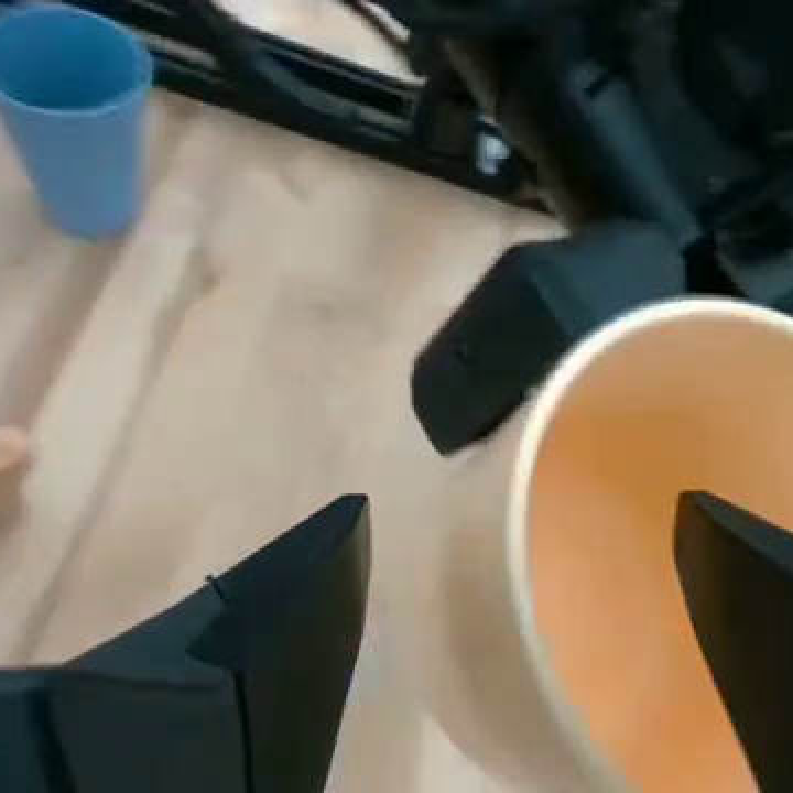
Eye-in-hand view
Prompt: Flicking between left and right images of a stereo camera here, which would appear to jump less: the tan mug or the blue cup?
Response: the blue cup

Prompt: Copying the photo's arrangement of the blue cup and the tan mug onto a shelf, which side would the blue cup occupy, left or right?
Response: left

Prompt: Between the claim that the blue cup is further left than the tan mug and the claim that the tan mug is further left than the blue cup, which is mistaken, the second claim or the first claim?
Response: the second claim

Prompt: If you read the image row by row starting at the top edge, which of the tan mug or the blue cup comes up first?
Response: the blue cup

